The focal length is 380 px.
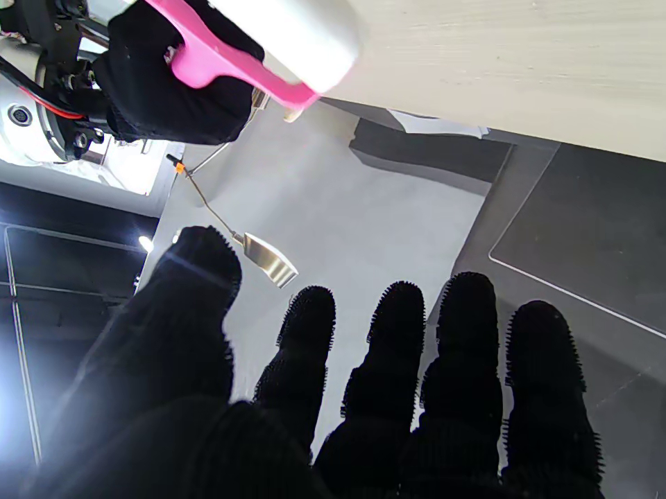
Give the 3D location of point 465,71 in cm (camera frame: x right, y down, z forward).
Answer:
(12.3, -16.5, 35.3)

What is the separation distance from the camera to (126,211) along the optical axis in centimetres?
598.6

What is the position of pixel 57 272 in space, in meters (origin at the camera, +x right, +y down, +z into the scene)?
(-3.368, 0.279, 4.687)

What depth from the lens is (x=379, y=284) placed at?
62.9cm

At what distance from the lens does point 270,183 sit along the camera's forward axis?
2.898ft

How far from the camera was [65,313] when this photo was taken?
419.9 centimetres

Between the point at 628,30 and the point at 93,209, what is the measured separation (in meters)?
6.617

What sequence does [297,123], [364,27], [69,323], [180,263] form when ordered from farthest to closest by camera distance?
[69,323]
[297,123]
[364,27]
[180,263]

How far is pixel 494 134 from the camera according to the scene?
56.7cm

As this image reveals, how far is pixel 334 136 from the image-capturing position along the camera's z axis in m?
0.823

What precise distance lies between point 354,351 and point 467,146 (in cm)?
37.6

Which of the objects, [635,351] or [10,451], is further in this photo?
[10,451]

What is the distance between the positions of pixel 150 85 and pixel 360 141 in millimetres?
600

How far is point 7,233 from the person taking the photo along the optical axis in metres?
4.608

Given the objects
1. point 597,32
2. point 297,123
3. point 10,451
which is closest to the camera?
point 597,32

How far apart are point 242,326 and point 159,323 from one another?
0.848 m

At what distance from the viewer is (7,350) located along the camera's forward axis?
3261 millimetres

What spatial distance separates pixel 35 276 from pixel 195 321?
17.815 feet

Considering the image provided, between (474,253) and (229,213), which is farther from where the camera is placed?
(229,213)

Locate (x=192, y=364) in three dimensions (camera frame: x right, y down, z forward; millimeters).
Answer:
(-24, 20, 64)

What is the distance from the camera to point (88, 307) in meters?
4.573

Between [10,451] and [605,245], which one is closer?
[605,245]

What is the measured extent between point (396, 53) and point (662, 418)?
43.8 cm
